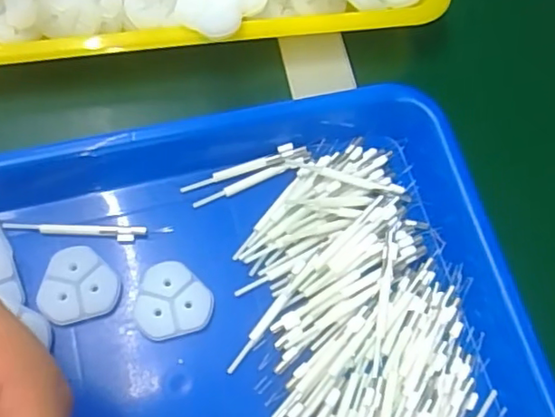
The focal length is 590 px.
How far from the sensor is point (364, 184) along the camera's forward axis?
0.311 meters

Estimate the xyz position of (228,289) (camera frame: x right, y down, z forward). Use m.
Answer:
(-0.025, 0.041, 0.297)

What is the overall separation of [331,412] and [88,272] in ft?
0.439

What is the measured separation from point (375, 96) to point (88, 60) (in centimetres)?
16.1

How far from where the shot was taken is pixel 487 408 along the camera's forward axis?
289 millimetres

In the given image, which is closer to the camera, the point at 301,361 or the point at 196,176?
the point at 301,361

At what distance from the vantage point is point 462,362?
0.291 meters

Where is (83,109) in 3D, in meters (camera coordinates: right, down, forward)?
(-0.111, -0.057, 0.334)

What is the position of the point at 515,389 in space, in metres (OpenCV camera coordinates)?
(0.120, 0.091, 0.300)

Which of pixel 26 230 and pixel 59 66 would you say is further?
pixel 59 66

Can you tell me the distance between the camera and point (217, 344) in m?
0.286

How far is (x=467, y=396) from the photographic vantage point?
286 millimetres

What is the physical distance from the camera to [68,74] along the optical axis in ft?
1.076

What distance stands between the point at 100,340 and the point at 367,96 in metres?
0.186

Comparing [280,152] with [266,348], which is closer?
[266,348]

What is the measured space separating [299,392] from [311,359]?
0.055 feet

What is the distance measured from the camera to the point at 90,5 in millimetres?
319

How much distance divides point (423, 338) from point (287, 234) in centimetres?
8.4

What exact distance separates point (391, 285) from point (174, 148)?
131 mm

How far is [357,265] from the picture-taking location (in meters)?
0.299

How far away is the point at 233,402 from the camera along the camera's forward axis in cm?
27.8
